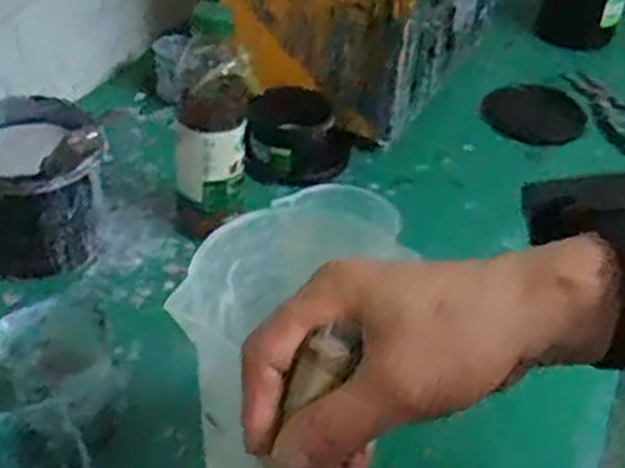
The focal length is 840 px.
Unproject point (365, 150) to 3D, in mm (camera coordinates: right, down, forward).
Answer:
(61, -96, 959)

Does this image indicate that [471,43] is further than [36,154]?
Yes

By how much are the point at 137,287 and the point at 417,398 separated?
0.469 metres

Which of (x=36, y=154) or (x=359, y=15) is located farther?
(x=359, y=15)

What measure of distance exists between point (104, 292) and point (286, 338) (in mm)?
428

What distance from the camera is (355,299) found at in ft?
1.106

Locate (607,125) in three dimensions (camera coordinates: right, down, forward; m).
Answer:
(0.366, -0.135, 1.024)

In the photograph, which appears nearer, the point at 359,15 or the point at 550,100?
the point at 359,15

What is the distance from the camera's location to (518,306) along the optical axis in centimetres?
33.3

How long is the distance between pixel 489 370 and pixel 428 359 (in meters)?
0.025

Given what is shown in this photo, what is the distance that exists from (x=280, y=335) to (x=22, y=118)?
51.8cm

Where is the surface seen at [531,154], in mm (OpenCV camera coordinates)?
(275, -100, 1042)

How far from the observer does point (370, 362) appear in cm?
33.3

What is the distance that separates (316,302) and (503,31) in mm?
933

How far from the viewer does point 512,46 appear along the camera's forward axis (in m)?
1.169

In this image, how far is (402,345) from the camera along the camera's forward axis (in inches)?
13.02

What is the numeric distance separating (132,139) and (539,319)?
0.686 m

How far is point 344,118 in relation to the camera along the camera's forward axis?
0.967m

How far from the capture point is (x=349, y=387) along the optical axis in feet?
1.099

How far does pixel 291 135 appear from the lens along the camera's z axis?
0.927 m

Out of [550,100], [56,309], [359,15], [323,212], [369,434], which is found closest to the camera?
[369,434]

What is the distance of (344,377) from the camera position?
0.335m

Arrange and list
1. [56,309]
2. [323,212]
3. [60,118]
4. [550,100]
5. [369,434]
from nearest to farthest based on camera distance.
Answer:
[369,434] → [56,309] → [323,212] → [60,118] → [550,100]
